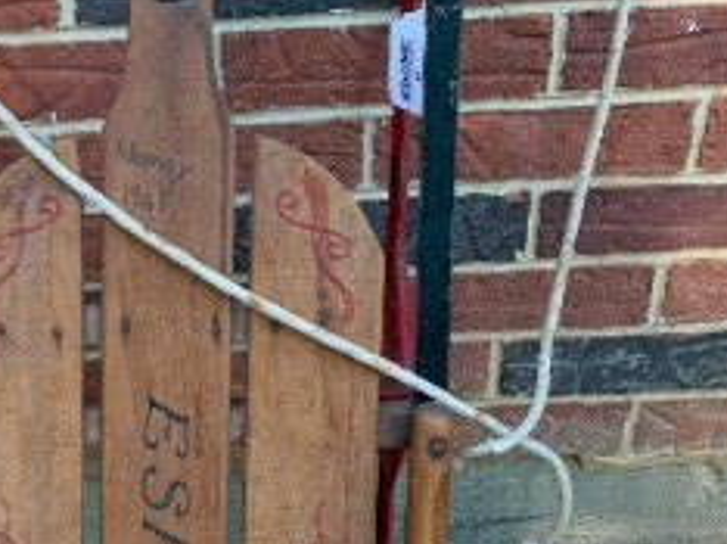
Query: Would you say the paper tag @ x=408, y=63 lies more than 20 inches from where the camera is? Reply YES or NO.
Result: YES
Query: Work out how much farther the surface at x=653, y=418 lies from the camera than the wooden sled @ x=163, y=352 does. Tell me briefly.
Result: 12.8 inches farther.
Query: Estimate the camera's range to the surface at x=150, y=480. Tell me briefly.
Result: 46.7 inches.
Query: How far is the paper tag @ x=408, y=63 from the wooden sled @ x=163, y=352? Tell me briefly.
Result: Somewhere around 7.5 inches.
